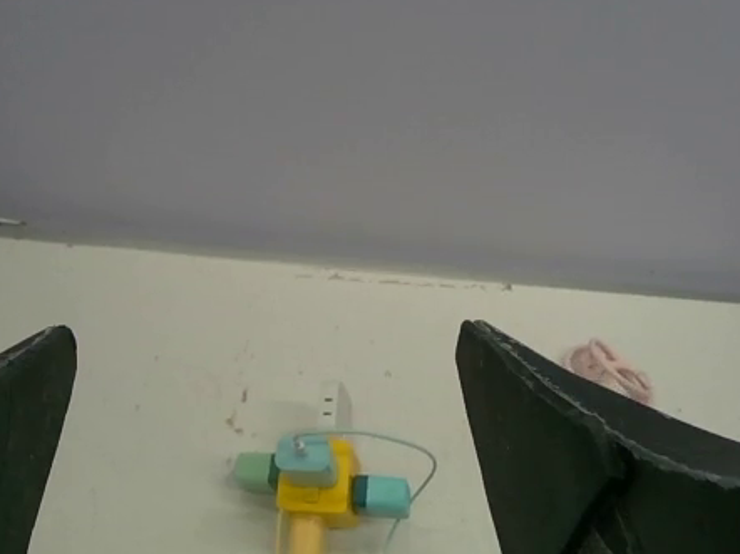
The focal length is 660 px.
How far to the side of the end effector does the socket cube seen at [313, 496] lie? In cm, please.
It's 1.7 centimetres right.
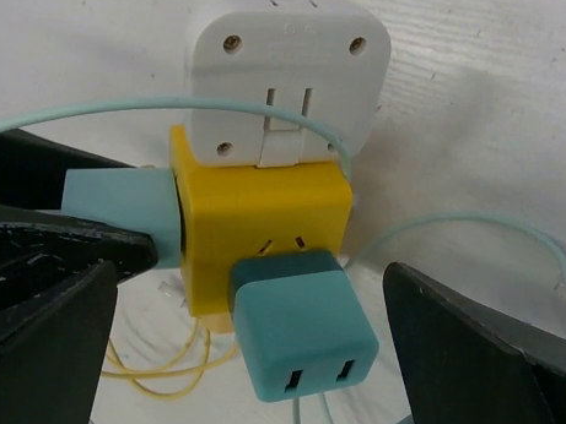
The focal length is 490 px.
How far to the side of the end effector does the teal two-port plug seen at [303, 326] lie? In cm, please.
It's 1.7 centimetres right.
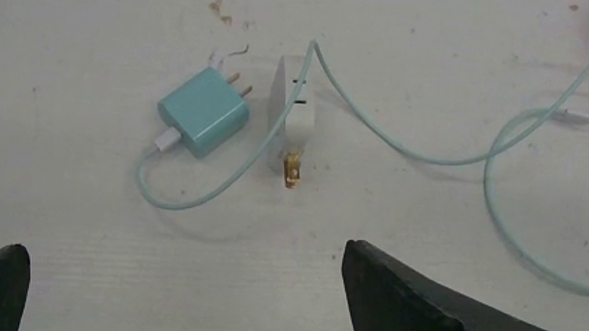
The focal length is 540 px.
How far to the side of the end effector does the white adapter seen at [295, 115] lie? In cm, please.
It's 5.2 centimetres right.
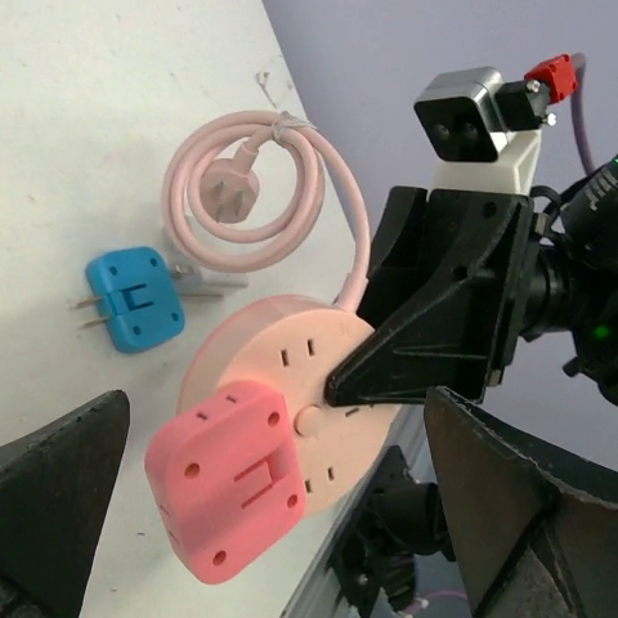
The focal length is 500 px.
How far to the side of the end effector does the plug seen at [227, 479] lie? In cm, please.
It's 1.9 centimetres left.
